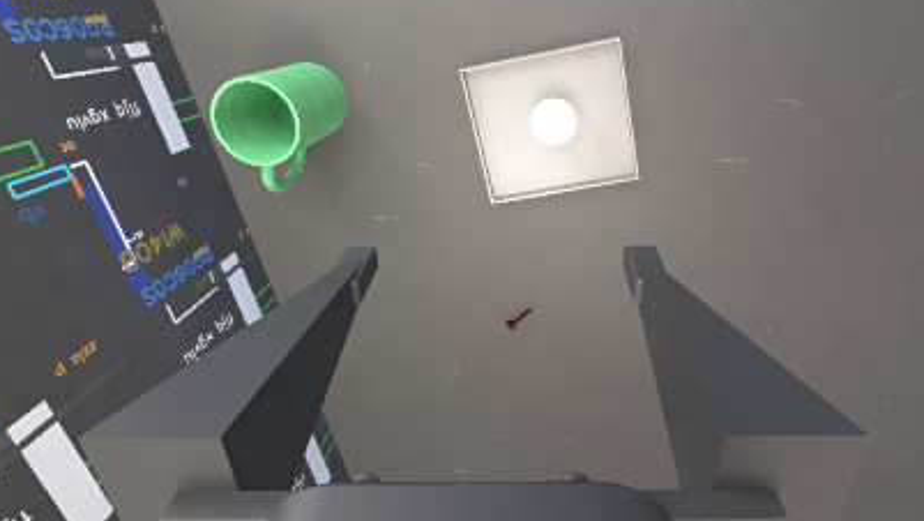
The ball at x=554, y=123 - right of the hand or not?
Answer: Yep.
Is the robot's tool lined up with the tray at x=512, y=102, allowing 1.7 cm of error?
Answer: Nope.
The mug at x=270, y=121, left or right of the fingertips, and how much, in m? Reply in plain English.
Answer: For the fingers to line up with the mug at x=270, y=121, the hand should shift 0.23 m left.
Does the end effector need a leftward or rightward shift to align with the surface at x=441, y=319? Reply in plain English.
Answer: The lateral correction needed for the surface at x=441, y=319 is to the left.
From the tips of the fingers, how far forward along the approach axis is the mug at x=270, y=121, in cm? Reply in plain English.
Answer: Moving straight along its axis, the tool tip reaches the level of the mug at x=270, y=121 after 32 cm.
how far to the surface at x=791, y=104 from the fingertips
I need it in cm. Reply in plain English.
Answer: The surface at x=791, y=104 lies roughly 41 cm from the fingertips.
